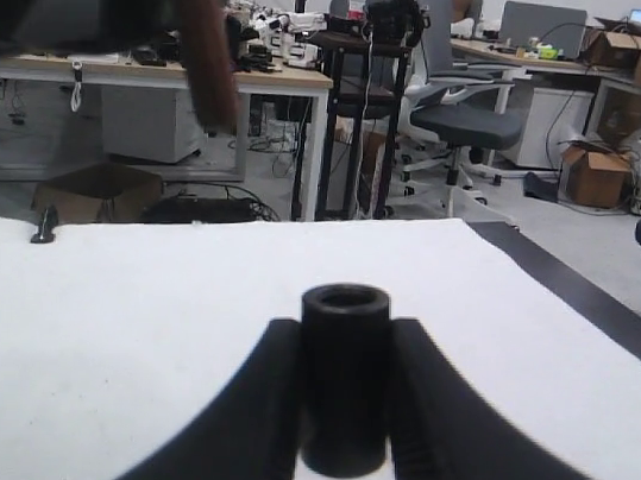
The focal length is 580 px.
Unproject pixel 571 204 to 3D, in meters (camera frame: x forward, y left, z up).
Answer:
(3.371, -1.474, 0.206)

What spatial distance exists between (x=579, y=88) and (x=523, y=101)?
0.372m

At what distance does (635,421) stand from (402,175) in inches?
119.15

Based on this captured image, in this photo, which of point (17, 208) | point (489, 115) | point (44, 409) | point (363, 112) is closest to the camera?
point (44, 409)

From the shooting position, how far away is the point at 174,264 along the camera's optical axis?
0.622m

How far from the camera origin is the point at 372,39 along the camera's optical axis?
208.1 centimetres

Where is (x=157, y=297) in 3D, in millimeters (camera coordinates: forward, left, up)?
(560, 153, -54)

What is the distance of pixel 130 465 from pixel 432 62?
248.2 cm

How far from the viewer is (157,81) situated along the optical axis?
1.697m

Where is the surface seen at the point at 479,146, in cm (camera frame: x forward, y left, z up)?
(258.2, -72.0, 42.1)

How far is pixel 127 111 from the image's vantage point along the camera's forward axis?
314.0 centimetres

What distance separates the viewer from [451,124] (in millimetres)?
2635

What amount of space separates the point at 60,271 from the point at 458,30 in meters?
4.660

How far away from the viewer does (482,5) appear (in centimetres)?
482.8

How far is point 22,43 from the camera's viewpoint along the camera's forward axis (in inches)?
5.57

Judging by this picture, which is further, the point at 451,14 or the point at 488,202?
the point at 488,202

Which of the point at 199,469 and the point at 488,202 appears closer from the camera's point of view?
the point at 199,469

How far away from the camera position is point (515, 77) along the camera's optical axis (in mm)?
3515

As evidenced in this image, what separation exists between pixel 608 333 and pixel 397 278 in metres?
0.215

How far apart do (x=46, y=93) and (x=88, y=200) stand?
7.846 ft

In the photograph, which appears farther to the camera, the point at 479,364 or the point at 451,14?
the point at 451,14

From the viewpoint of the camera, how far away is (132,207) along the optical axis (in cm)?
213.0

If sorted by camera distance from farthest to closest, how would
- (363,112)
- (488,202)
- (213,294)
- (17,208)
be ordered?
(488,202) → (17,208) → (363,112) → (213,294)
